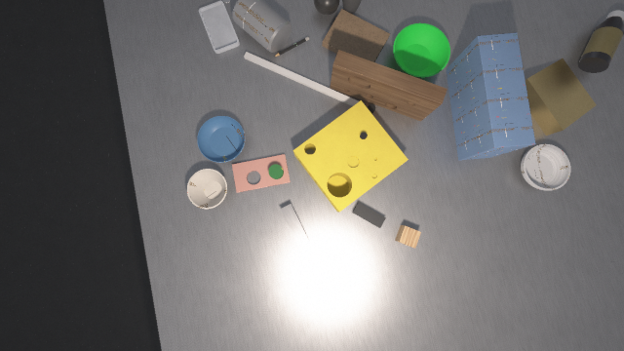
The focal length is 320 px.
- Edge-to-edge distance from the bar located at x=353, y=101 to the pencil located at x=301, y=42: 0.018 metres
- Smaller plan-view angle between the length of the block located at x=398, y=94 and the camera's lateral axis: 21 deg
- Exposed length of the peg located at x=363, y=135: 0.007 metres
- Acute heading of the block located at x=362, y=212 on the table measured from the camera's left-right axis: 30 deg
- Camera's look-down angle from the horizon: 84 deg
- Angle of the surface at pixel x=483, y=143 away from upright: 0 deg
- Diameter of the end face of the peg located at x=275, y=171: 0.030 metres
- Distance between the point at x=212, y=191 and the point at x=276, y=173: 0.146 metres
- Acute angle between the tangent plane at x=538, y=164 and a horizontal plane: 0 deg
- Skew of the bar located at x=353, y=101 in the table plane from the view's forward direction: 64 deg
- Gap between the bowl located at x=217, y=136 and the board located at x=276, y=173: 0.012 metres
